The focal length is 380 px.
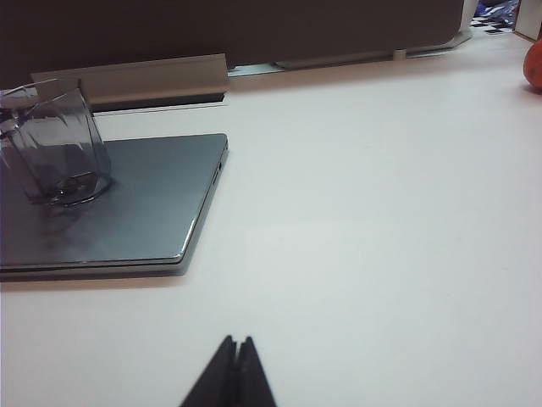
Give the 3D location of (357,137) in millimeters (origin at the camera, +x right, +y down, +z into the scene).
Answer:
(102, -80, 478)

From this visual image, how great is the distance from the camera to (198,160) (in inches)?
16.87

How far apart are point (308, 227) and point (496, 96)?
0.377 metres

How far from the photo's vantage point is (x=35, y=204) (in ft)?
1.267

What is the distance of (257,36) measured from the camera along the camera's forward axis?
696mm

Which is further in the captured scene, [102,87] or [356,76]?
[102,87]

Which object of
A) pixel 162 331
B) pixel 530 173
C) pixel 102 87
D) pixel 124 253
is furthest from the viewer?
pixel 102 87

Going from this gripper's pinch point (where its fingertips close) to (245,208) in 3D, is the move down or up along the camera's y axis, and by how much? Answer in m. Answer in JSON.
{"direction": "up", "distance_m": 0.031}

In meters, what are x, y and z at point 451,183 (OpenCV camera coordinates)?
(0.171, -0.018, 0.375)

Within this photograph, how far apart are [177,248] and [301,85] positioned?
45.0 cm

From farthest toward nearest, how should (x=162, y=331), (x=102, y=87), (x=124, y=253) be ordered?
(x=102, y=87) → (x=124, y=253) → (x=162, y=331)

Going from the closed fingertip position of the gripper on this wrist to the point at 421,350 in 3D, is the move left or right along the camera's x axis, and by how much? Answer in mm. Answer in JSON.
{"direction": "right", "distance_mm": 97}

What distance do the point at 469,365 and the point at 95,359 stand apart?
23.3cm

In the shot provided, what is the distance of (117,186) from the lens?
0.401 m

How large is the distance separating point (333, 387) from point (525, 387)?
4.10 inches

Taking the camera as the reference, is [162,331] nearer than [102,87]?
Yes

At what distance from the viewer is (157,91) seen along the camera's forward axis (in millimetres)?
722

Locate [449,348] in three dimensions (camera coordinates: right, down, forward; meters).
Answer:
(0.105, 0.088, 0.234)

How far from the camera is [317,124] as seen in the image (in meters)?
0.525

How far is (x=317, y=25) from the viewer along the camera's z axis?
68.3cm

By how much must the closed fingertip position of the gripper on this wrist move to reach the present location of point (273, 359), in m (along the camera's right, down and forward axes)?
(0.008, 0.060, 0.145)

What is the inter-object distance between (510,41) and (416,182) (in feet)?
1.830

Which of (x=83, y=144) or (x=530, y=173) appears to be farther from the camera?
(x=530, y=173)

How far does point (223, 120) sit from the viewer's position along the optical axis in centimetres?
57.0

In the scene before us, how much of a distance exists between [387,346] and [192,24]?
637 millimetres

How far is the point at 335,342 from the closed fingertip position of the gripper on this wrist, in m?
0.166

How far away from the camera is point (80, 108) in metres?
0.341
